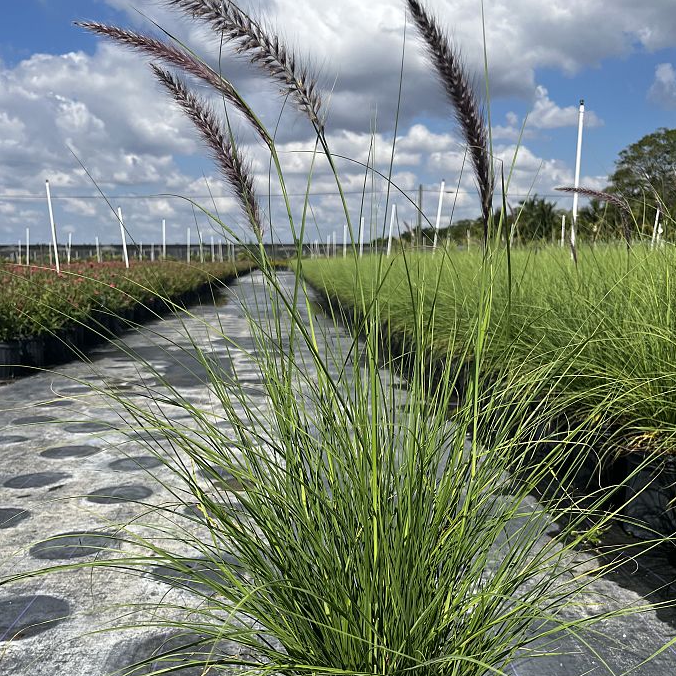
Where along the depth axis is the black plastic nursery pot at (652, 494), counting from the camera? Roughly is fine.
Estimated at 10 feet.

